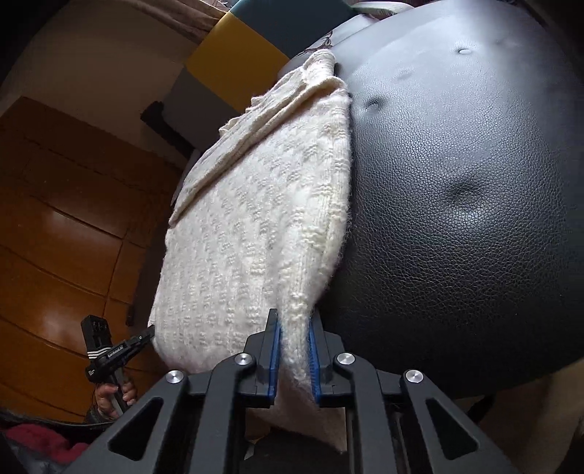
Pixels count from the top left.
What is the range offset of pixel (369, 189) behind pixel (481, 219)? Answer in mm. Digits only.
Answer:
59
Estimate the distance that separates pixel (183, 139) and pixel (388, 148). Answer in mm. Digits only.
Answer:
1381
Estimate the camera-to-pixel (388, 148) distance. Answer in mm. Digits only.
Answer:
139
